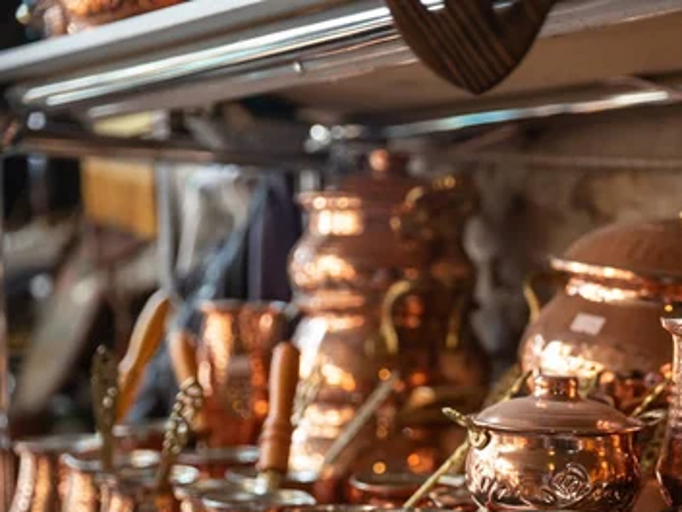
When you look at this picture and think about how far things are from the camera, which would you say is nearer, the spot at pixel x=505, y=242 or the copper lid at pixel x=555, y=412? The copper lid at pixel x=555, y=412
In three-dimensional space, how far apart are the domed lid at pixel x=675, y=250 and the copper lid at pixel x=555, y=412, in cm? 23.2 centimeters
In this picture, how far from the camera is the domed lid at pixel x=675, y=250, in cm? 157.7 centimeters
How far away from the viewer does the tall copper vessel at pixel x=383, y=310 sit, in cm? 187.5 centimeters
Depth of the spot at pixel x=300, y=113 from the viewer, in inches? 85.0 inches
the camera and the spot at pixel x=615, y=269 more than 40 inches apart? Yes
